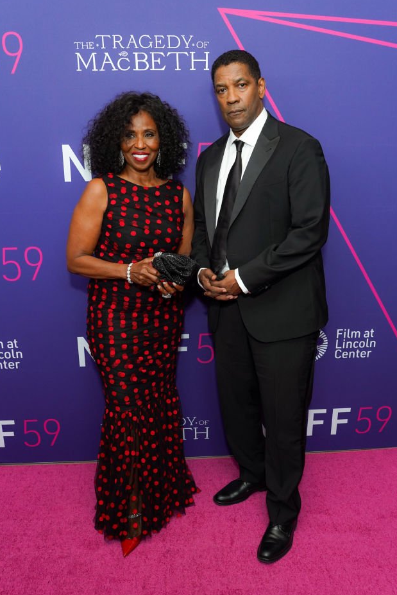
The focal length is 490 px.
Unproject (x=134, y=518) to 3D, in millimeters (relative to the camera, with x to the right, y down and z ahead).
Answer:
(-282, 971, 2141)

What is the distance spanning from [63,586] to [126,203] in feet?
5.05

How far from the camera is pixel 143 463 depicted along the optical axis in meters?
2.12

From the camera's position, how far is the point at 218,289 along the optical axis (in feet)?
6.47

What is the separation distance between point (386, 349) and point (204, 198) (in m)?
1.36

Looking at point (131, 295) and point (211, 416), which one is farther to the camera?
point (211, 416)

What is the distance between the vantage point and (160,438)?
2189 mm

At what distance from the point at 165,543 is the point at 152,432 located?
1.62 ft

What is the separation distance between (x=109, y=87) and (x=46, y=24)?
36cm

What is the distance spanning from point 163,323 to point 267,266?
0.55 m

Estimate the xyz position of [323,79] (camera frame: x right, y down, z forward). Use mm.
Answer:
(577, -1003, 2255)

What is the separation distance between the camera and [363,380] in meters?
2.72

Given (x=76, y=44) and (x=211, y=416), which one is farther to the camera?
(x=211, y=416)

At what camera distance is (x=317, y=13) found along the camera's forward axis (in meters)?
2.18

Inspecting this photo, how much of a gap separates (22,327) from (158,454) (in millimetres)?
970

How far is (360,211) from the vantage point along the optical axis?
7.99 ft

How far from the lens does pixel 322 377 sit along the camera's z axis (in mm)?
2684

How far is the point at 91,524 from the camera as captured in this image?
7.47ft

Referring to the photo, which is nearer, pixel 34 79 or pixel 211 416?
pixel 34 79

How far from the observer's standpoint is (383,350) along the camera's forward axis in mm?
2670

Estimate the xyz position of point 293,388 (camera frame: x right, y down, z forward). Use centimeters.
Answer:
(40, 38, 203)
